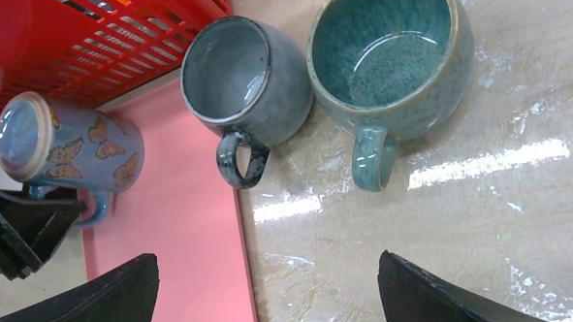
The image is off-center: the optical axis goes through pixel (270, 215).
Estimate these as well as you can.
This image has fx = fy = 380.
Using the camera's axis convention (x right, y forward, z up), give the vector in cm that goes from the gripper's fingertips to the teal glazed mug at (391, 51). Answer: (9.6, 14.7, 14.6)
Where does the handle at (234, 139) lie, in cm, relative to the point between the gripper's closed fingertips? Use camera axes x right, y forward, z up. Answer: (-2.6, 13.7, 7.5)
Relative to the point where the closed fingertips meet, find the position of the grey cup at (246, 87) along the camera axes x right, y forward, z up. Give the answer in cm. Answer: (-2.0, 20.0, 13.5)
